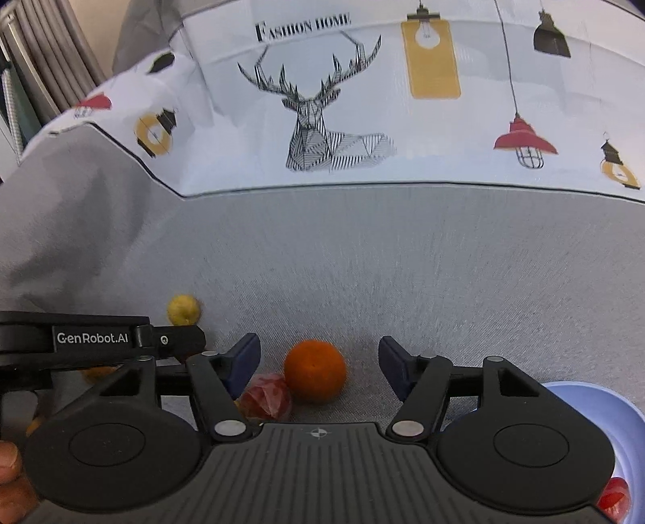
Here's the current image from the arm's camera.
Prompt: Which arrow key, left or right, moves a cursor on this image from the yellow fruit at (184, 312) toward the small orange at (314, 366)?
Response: right

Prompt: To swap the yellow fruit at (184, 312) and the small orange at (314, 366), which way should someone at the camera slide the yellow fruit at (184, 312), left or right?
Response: right

